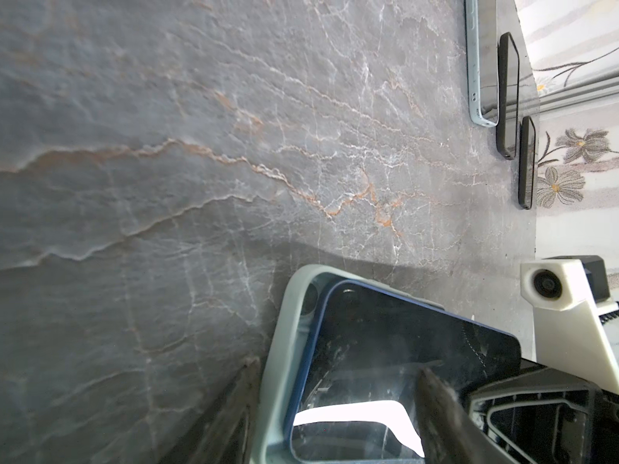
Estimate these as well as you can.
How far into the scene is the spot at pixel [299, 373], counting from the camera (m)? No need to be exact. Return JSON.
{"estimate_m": 0.10}
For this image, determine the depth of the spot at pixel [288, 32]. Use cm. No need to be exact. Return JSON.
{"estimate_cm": 11}
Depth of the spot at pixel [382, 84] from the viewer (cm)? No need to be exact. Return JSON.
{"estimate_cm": 15}
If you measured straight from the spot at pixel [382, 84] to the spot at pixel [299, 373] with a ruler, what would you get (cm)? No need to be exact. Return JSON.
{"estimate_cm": 15}
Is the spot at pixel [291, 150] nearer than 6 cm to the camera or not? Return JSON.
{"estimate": false}
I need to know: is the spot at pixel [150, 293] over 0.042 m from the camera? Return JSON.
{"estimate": true}
